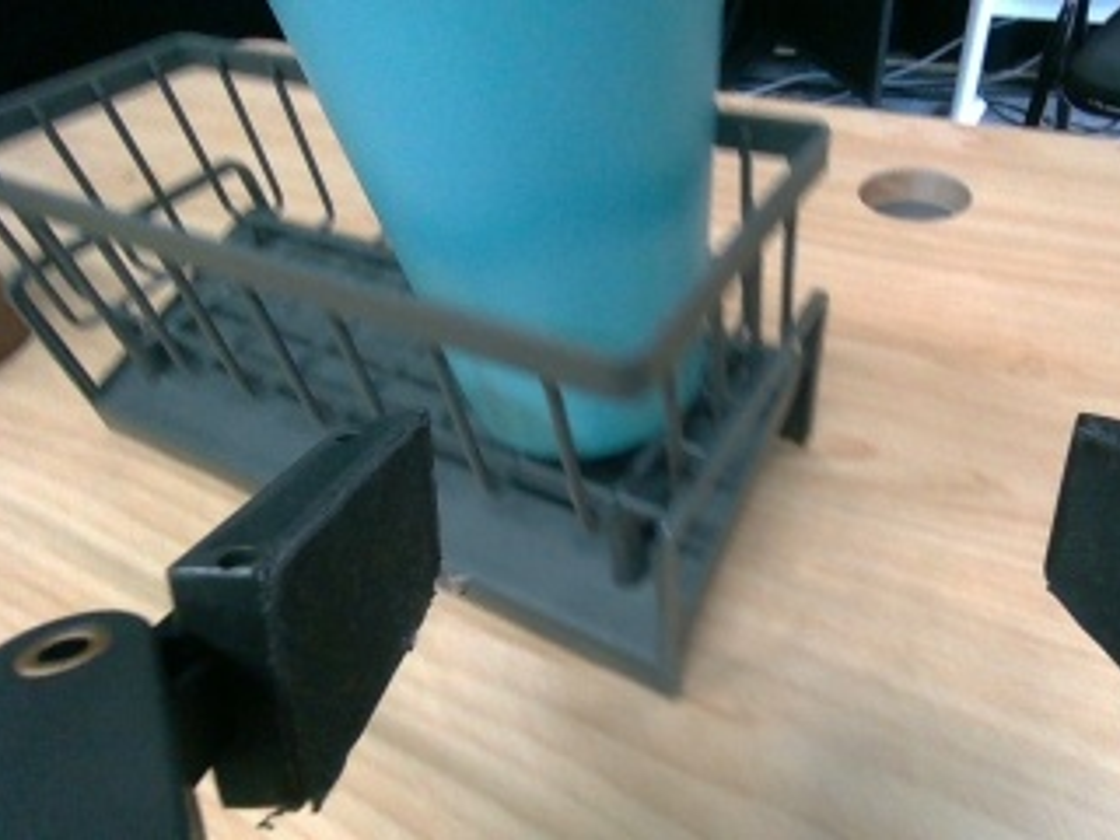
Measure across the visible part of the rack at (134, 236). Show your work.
Real size ≈ 24.7 cm
Opposite edges: (16, 305), (809, 417)
Size in the image = √((809 − 16)² + (417 − 305)²) = 801 px
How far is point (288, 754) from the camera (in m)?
0.064
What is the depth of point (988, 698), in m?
0.175
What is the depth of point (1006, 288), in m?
0.287
